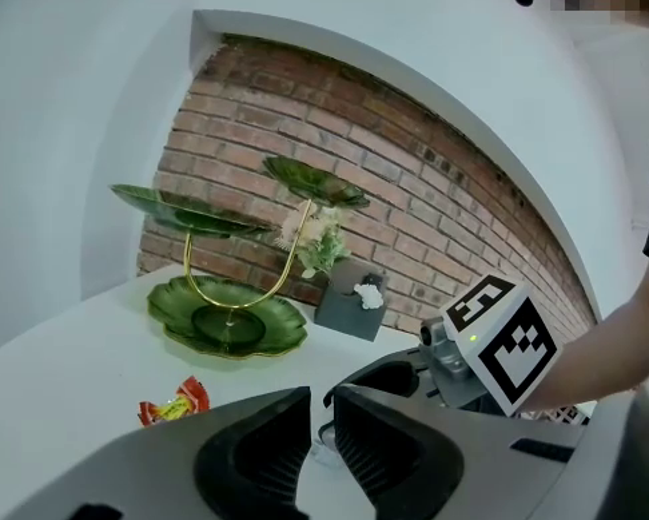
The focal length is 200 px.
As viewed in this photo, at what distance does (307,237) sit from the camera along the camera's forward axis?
42.1 cm

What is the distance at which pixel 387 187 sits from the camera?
0.56 metres

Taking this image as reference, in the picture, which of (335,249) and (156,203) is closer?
(156,203)

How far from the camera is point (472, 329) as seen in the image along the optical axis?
0.355 ft

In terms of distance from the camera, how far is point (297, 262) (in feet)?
1.80

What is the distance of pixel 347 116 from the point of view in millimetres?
517

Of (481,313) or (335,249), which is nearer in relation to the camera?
(481,313)

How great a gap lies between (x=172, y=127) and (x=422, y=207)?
754mm

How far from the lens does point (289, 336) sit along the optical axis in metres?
0.30

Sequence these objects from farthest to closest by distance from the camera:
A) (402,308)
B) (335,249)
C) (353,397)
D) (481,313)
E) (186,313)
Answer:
(402,308)
(335,249)
(186,313)
(481,313)
(353,397)

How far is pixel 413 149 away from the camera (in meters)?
0.56

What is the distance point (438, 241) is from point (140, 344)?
75.6 centimetres

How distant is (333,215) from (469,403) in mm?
415

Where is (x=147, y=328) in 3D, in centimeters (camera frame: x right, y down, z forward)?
(-25.0, 8.7, 21.8)

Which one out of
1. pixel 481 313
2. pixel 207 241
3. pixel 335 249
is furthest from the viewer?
pixel 207 241

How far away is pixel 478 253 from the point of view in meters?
0.65

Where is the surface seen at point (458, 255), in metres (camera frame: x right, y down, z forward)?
(0.466, -0.025, 0.634)

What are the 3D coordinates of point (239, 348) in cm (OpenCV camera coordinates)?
(-11.8, 11.9, 24.7)

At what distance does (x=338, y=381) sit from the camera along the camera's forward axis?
0.27m

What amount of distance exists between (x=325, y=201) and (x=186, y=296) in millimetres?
274

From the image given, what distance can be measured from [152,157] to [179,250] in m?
0.27

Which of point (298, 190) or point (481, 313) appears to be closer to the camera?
point (481, 313)

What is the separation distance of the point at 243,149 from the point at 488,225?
0.84m
